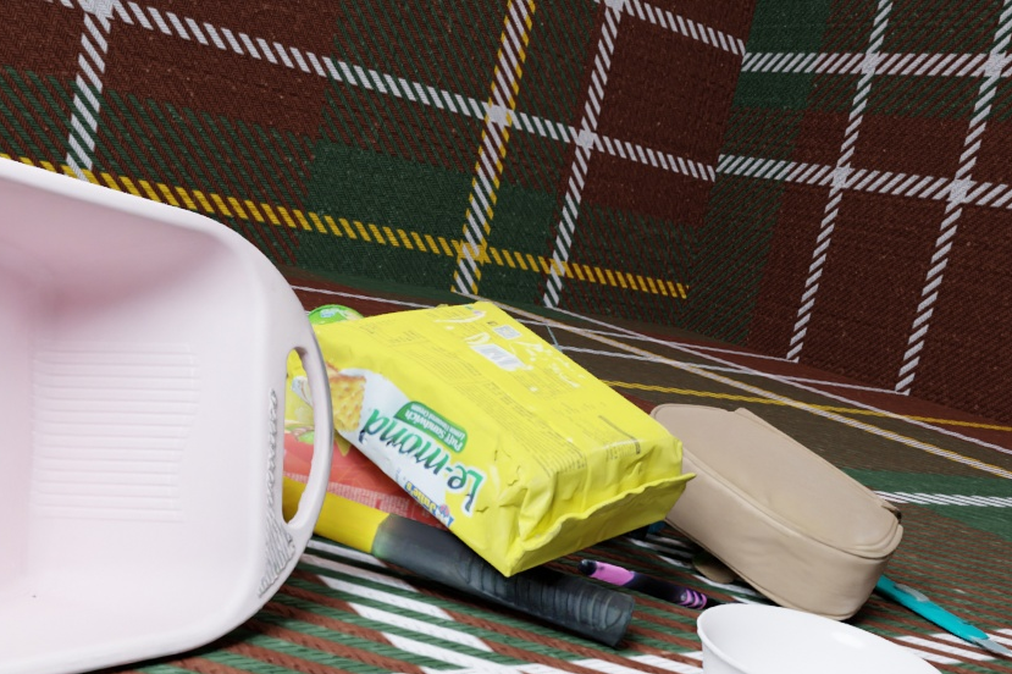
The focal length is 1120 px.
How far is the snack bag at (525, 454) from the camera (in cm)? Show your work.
Edges: (355, 318), (620, 534)
Real size parallel to the image plane ~ 21.4 cm
Apparent size = sqrt((620 - 355)**2 + (534 - 318)**2) = 342 px
Distance = focal length * real size / apparent size = 1120 * 21.4 / 342 = 70.1 cm
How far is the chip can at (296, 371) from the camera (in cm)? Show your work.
Edges: (345, 305), (287, 431)
Real size parallel to the image plane ~ 10.8 cm
Apparent size = sqrt((345 - 287)**2 + (431 - 305)**2) = 139 px
Distance = focal length * real size / apparent size = 1120 * 10.8 / 139 = 87.0 cm
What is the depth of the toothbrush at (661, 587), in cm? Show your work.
Edges: (579, 563), (717, 605)
Real size parallel to the image plane ~ 8.8 cm
Apparent size = sqrt((717 - 579)**2 + (605 - 563)**2) = 144 px
Distance = focal length * real size / apparent size = 1120 * 8.8 / 144 = 68.4 cm
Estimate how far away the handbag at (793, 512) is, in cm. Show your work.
Edges: (651, 414), (884, 570)
Real size parallel to the image plane ~ 20.9 cm
Apparent size = sqrt((884 - 651)**2 + (570 - 414)**2) = 280 px
Distance = focal length * real size / apparent size = 1120 * 20.9 / 280 = 83.6 cm
